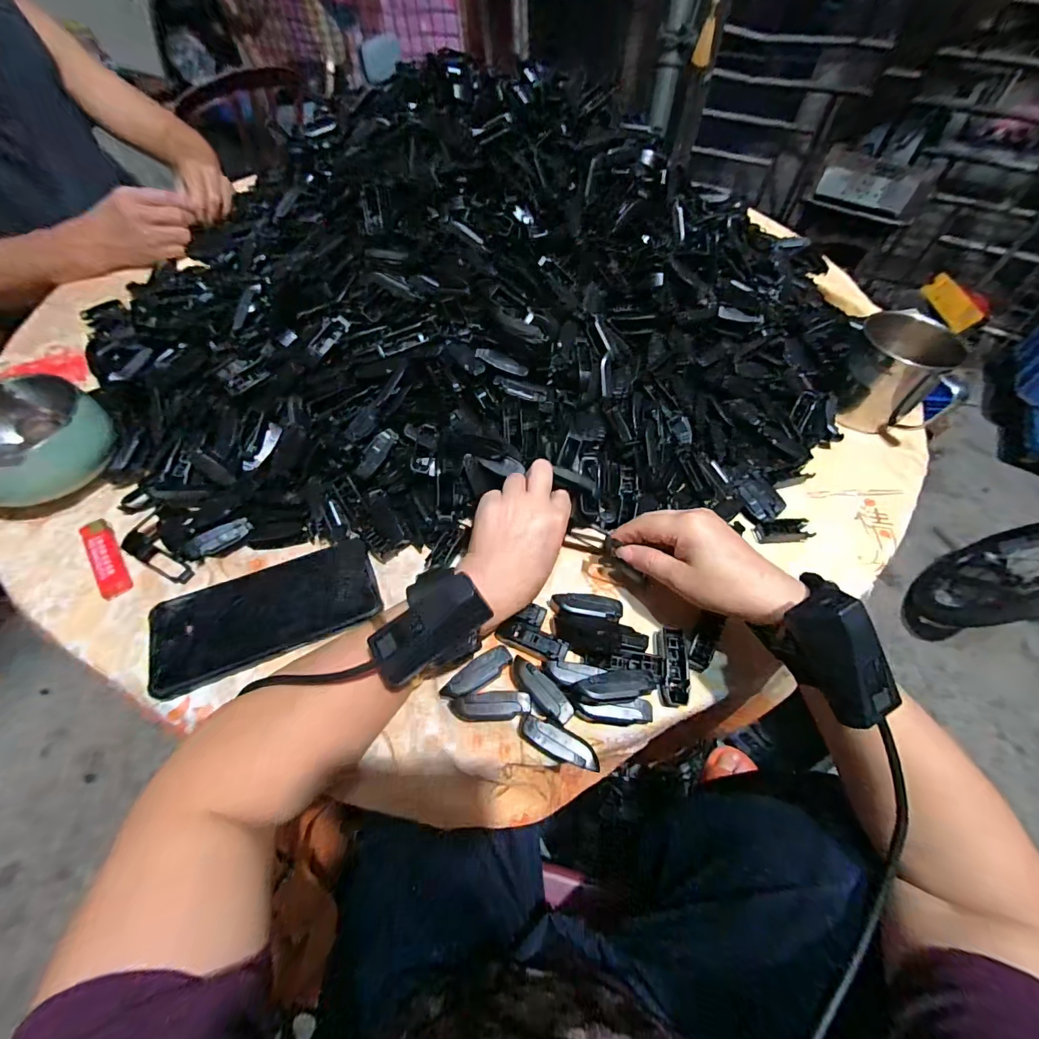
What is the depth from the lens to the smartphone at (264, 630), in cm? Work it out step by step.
Opposite edges: (149, 660), (374, 573)
Physical size parallel to the image plane ≈ 19.1 cm
Size in the image = √((374 - 149)² + (660 - 573)²) = 241 px
Focal length ≈ 440 px
Depth = focal length × physical size / size in the image = 440 × 19.1 / 241 = 34.9 cm
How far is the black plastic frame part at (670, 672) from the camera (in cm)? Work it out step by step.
Opposite edges: (670, 628), (675, 707)
Physical size parallel to the image plane ≈ 6.0 cm
Size in the image = √((675 - 670)² + (707 - 628)²) = 79 px
Depth = focal length × physical size / size in the image = 440 × 6.0 / 79 = 33.4 cm
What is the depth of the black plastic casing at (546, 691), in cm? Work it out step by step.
Opposite edges: (514, 659), (569, 720)
Physical size parallel to the image plane ≈ 5.9 cm
Size in the image = √((569 - 514)² + (720 - 659)²) = 82 px
Depth = focal length × physical size / size in the image = 440 × 5.9 / 82 = 31.7 cm
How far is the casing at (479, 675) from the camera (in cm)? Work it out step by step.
Opposite edges: (445, 698), (507, 649)
Physical size parallel to the image plane ≈ 5.8 cm
Size in the image = √((507 - 445)² + (698 - 649)²) = 79 px
Depth = focal length × physical size / size in the image = 440 × 5.8 / 79 = 32.3 cm
